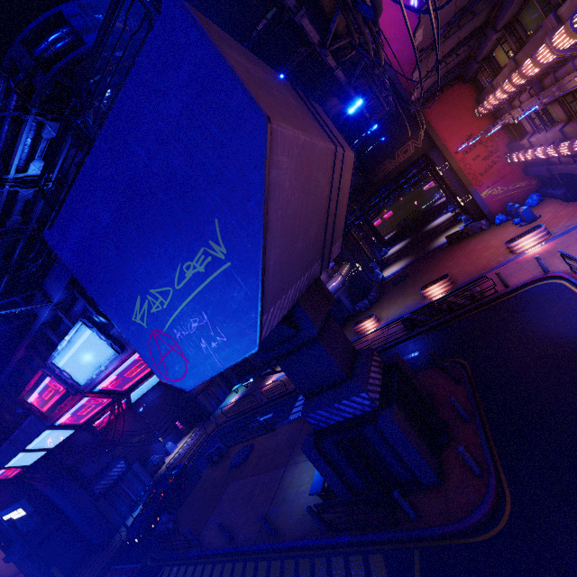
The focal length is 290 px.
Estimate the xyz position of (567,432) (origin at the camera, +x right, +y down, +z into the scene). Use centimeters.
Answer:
(809, 417, 836)

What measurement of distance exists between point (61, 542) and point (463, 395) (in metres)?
30.6

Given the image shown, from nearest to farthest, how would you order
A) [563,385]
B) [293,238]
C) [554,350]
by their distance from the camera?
[293,238] → [563,385] → [554,350]

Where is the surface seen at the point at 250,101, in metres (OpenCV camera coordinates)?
(-0.68, -3.31, 5.11)

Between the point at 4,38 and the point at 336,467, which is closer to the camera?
the point at 336,467

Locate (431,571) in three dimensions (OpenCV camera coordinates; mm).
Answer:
(3790, 7497, 7652)

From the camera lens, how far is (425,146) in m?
28.2

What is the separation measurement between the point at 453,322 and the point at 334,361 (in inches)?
436

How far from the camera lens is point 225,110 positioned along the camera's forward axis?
5312 mm

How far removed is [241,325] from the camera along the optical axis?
22.8 ft

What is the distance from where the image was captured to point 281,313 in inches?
328

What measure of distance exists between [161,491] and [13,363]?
14342 mm

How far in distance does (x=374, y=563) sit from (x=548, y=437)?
642 cm

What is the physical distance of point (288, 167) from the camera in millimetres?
6605

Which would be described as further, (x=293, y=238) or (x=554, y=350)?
(x=554, y=350)

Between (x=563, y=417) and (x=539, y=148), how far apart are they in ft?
59.8

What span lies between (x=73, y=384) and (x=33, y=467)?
20207 mm

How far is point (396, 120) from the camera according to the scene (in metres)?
28.6

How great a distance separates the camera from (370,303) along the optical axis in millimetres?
30328

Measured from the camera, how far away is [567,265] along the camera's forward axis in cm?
1459

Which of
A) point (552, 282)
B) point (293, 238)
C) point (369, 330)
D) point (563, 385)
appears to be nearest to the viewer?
point (293, 238)

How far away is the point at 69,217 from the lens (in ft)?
25.6

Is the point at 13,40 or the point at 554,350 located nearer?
the point at 554,350
